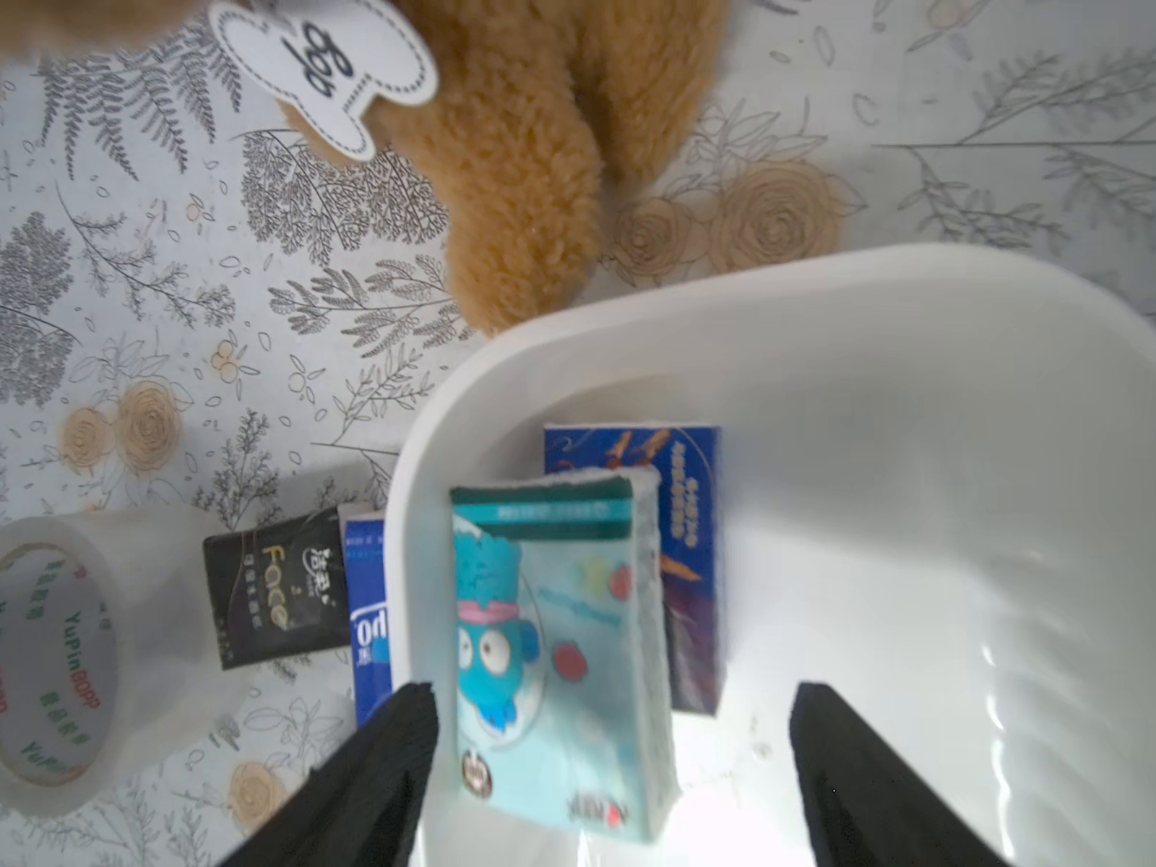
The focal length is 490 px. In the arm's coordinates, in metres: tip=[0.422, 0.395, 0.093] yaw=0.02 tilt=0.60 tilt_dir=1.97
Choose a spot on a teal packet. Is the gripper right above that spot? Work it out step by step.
Teal packet: pixel (564, 720)
Where the gripper would land: (627, 689)
Offset right in the picture ≈ -0.014 m
Offset up in the picture ≈ -0.008 m
Picture right, in the arm's axes = (cos(yaw), sin(yaw)) = (cos(0.02), sin(0.02)) = (1.000, 0.020)
Picture up, in the arm's axes = (-sin(yaw), cos(yaw)) = (-0.020, 1.000)
Move = offset right · picture right + offset up · picture up = -0.014 · (1.000, 0.020) + (-0.008) · (-0.020, 1.000) = (-0.014, -0.008) m
Goal = tip + move = (0.422, 0.395) + (-0.014, -0.008) = (0.408, 0.387) m
Distance to move = √((-0.014)² + (-0.008)²) = 0.016 m
Lined up (within 0.02 m)? 0.016 < 0.02, so yes
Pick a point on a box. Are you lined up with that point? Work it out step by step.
Box: pixel (680, 449)
Where the gripper would land: (627, 689)
Offset right in the picture ≈ 0.009 m
Offset up in the picture ≈ 0.050 m
Picture right, in the arm's axes = (cos(yaw), sin(yaw)) = (cos(0.02), sin(0.02)) = (1.000, 0.020)
Picture up, in the arm's axes = (-sin(yaw), cos(yaw)) = (-0.020, 1.000)
Move = offset right · picture right + offset up · picture up = 0.009 · (1.000, 0.020) + 0.050 · (-0.020, 1.000) = (0.008, 0.050) m
Goal = tip + move = (0.422, 0.395) + (0.008, 0.050) = (0.430, 0.445) m
Distance to move = √(0.008² + 0.050²) = 0.051 m
Lined up (within 0.02 m)? 0.051 ≥ 0.02, so no
